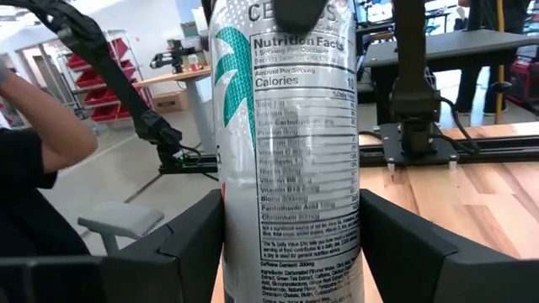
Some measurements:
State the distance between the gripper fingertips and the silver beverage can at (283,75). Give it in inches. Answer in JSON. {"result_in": 2.0}
